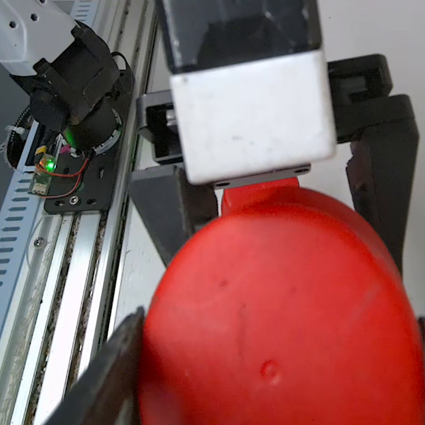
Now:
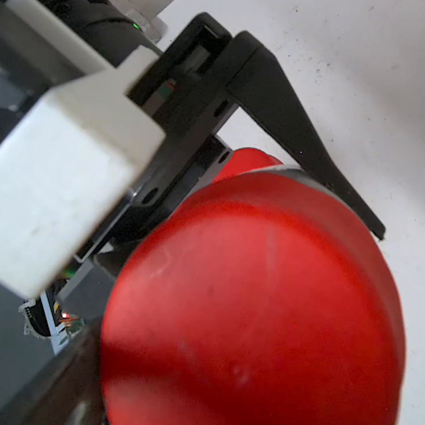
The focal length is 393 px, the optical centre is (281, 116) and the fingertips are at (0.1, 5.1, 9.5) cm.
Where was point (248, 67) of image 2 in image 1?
[392, 126]
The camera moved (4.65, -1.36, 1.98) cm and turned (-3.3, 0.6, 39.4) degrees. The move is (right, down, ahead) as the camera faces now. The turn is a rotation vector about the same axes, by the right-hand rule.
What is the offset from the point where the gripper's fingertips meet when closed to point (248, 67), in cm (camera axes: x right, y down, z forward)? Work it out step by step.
In image 1: (392, 126)
Lens distortion: small
With the camera's turn undone = (392, 126) rotated by (3.3, -0.6, -39.4) degrees = (362, 34)
Parallax in x = 362 - 248 = 114 px
Pixels from centre = 362 - 281 = 81 px
Depth = (focal length * move right - pixels from centre * move ahead) / parallax = (393 * 4.65 - 81 * 1.98) / 114 = (1827.45 - 160.38) / 114 = 1667.07 / 114 = 14.6 cm
Right of the camera = (x - centre x) * depth / focal length = (248 - 281) * 14.6 / 393 = -1.2 cm
Down from the camera = (y - centre y) * depth / focal length = (67 - 116) * 14.6 / 393 = -1.8 cm
From the fingertips = (right, down, depth) - fingertips = (-1.2, -1.8, 14.6) - (0.1, 5.1, 9.5) = (-1.3, -6.9, 5.1) cm
Is that point where the fingertips would close? no
